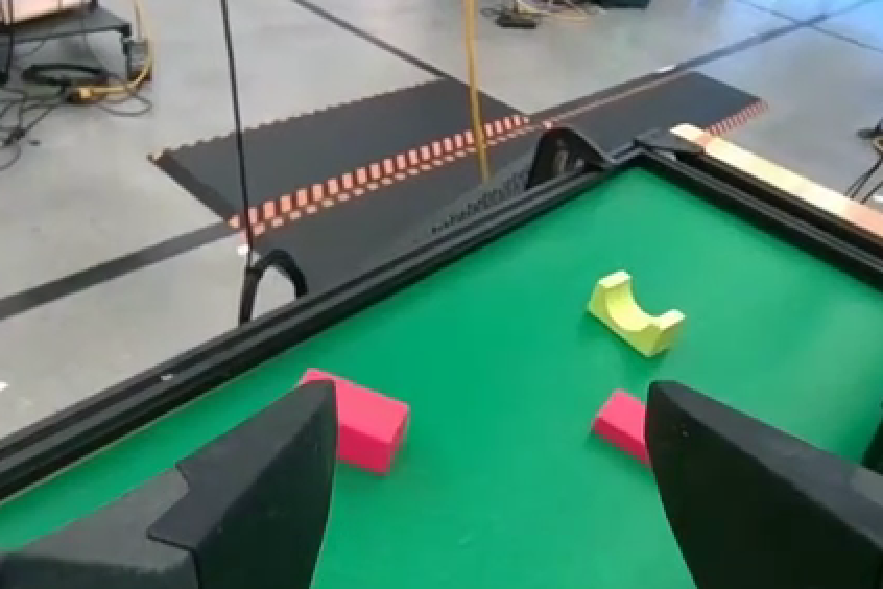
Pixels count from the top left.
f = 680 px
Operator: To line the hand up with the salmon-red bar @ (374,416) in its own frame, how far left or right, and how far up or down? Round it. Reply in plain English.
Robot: Shift 4 cm to the left and 13 cm down.
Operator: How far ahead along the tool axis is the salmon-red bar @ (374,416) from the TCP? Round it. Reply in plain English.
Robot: 23 cm more.
